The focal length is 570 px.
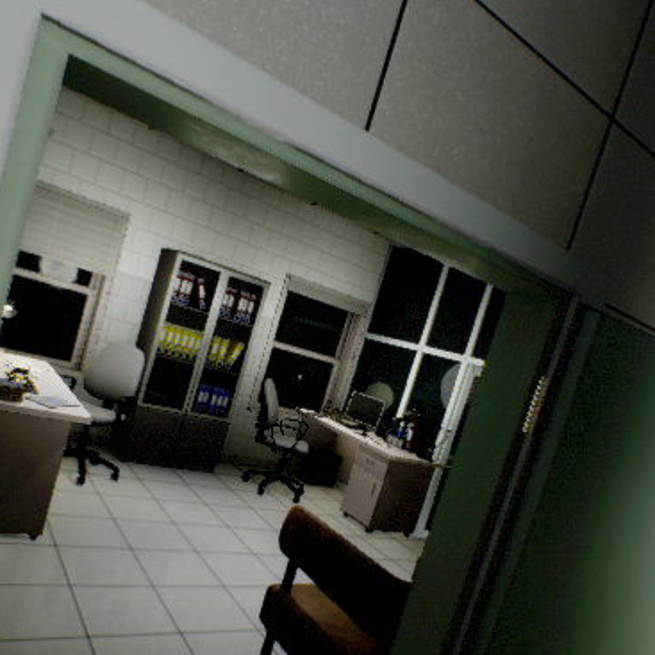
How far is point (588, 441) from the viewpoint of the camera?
1838 mm

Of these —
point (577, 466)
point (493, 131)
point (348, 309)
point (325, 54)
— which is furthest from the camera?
point (348, 309)

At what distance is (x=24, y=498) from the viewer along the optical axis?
336 cm

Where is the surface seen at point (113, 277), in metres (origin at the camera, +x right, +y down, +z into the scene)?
(-2.21, -0.49, 5.81)

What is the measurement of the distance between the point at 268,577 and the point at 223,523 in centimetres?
93

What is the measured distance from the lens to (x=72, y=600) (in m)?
2.89

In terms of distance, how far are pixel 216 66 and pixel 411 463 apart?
16.9ft

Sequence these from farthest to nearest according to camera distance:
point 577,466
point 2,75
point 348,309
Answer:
1. point 348,309
2. point 577,466
3. point 2,75

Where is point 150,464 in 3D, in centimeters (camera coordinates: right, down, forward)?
(-187, 147, 580)

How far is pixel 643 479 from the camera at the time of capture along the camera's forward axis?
2.01m

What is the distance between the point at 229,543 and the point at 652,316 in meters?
3.44

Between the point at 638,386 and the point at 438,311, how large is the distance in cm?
494

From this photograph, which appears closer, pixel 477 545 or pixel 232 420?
pixel 477 545

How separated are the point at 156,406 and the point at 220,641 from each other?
3.13 metres

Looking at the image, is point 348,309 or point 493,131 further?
point 348,309

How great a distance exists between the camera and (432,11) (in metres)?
1.40

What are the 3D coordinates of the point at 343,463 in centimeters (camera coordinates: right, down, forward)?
(19, 177, 720)

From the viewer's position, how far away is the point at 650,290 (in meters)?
2.09

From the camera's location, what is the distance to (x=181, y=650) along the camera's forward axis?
275 cm

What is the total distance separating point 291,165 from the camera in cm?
125

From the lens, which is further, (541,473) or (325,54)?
(541,473)

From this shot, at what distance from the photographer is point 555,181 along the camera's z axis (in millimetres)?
1723

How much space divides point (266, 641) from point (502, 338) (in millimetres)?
1804
